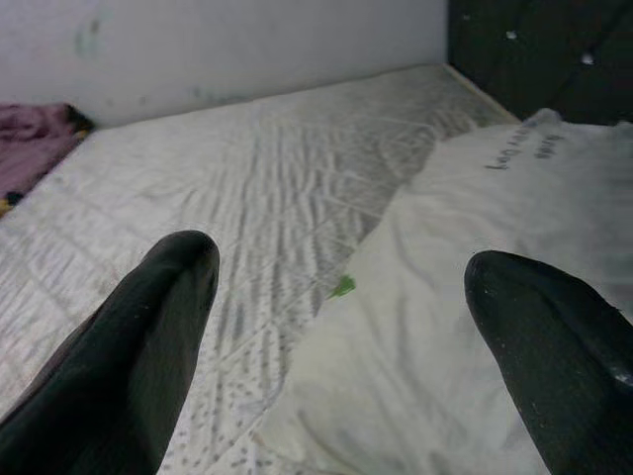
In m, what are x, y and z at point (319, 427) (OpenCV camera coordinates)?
(0.001, 0.189, 0.394)

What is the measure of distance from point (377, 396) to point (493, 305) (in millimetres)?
286

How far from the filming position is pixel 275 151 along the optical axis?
1.03m

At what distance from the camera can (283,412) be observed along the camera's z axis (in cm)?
46.6

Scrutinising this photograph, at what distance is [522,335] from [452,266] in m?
0.32

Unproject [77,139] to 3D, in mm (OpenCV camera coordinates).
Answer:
(-806, -326, 1332)

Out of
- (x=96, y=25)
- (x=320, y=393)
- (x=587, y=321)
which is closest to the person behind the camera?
(x=587, y=321)

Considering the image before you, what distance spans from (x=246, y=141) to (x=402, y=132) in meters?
0.42

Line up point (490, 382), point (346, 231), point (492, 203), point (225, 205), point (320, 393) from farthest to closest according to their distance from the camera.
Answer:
point (225, 205) → point (346, 231) → point (492, 203) → point (320, 393) → point (490, 382)

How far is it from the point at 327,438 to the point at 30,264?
2.478 ft

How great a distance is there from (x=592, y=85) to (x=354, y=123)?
55.1 centimetres

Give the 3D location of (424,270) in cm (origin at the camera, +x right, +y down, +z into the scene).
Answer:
(10.5, 3.4, 39.7)

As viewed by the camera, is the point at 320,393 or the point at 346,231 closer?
the point at 320,393

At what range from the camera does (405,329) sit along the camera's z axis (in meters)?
0.36

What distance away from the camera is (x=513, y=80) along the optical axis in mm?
922

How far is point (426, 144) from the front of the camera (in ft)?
3.03

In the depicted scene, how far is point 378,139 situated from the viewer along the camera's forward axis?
988 millimetres

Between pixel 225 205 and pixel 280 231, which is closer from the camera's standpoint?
pixel 280 231

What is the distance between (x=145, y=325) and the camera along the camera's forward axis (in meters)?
0.07

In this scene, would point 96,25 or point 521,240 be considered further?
point 96,25

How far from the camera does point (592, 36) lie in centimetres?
65.7

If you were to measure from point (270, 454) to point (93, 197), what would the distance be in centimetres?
83.9

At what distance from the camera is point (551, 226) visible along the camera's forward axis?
1.322 feet
